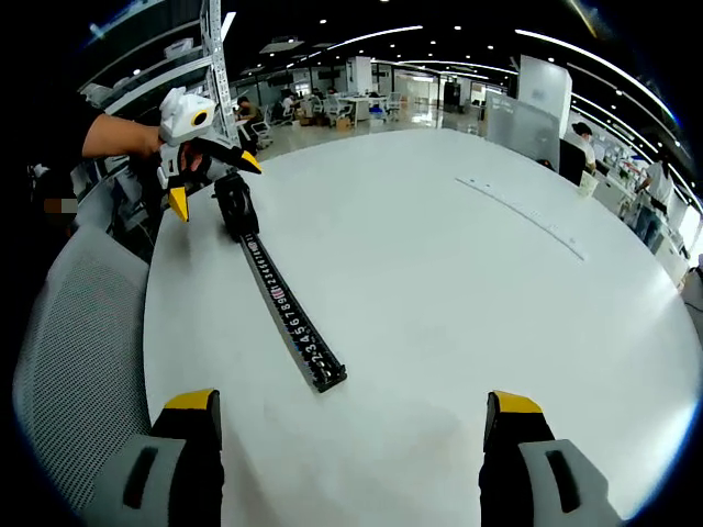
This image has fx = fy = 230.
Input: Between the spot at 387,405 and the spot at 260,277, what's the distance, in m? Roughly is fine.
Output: 0.17 m
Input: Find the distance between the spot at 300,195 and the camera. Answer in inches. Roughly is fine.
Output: 14 in
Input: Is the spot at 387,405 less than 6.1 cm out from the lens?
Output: Nope
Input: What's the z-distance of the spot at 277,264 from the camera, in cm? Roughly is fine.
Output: 25 cm
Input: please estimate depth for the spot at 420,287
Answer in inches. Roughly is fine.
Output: 9 in
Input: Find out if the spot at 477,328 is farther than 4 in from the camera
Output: Yep
